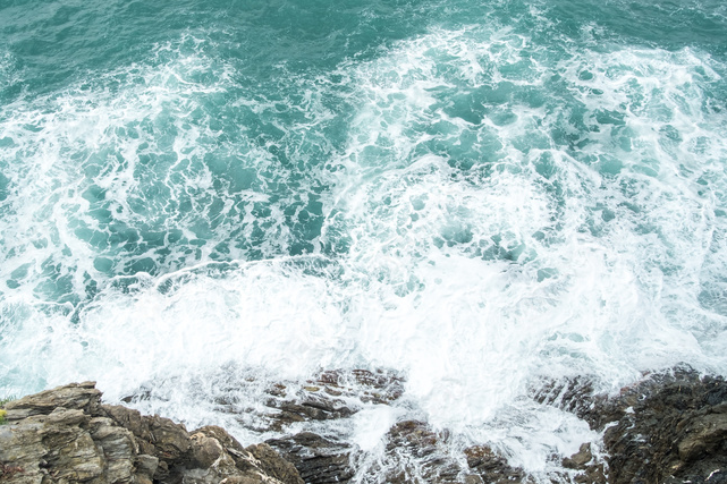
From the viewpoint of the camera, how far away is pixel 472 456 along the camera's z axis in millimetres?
16270

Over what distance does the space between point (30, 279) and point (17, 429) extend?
38.2ft

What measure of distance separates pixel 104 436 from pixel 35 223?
44.7 feet

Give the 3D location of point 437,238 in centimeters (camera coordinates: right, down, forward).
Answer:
(259, -12, 2233)

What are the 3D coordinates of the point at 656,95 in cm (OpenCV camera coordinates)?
(1262, -636, 2788)

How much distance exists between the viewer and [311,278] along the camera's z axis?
21.0 m

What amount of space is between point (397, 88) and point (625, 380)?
1535cm

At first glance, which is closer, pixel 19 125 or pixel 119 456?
pixel 119 456

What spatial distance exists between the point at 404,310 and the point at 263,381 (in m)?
5.19

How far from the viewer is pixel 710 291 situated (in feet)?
69.3

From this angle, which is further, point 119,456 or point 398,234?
point 398,234

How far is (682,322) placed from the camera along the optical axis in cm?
2011

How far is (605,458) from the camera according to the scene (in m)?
16.3

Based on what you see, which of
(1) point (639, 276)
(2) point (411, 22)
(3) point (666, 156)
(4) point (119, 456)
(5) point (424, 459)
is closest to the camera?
(4) point (119, 456)

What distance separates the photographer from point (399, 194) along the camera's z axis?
23645 mm

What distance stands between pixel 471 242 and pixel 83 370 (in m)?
13.7

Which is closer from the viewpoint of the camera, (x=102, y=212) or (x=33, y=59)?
(x=102, y=212)

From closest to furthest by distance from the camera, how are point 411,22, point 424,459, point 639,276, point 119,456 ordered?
point 119,456 → point 424,459 → point 639,276 → point 411,22

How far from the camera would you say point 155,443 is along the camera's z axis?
40.3 feet

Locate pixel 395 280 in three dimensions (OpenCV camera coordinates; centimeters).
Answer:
(103, 131, 2101)

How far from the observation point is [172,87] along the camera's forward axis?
26.7 m

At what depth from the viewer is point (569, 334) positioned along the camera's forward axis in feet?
64.1

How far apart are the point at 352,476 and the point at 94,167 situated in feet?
52.4
